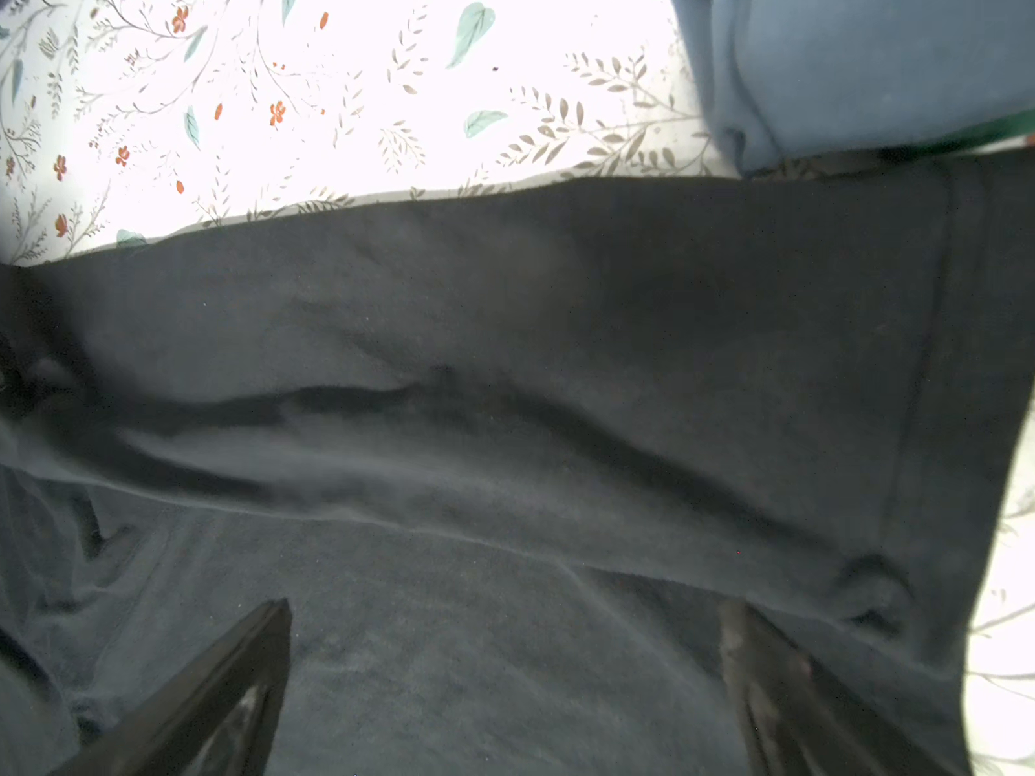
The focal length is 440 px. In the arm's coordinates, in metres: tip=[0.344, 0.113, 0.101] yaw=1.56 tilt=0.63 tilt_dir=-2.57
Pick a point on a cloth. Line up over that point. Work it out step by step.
Cloth: pixel (500, 427)
Going straight down, the gripper lands at: (573, 534)
Offset right in the image ≈ -0.028 m
Offset up in the image ≈ 0.036 m
Image right, in the arm's axes = (cos(yaw), sin(yaw)) = (cos(1.56), sin(1.56)) = (0.011, 1.000)
Image up, in the arm's axes = (-sin(yaw), cos(yaw)) = (-1.000, 0.011)
Move = offset right × image right + offset up × image up = -0.028 × (0.011, 1.000) + 0.036 × (-1.000, 0.011) = (-0.036, -0.028) m
New position = tip + move = (0.344, 0.113) + (-0.036, -0.028) = (0.308, 0.085) m
Distance to move = √((-0.036)² + (-0.028)²) = 0.046 m
Already lined up (within 0.02 m)? 0.046 ≥ 0.02, so no
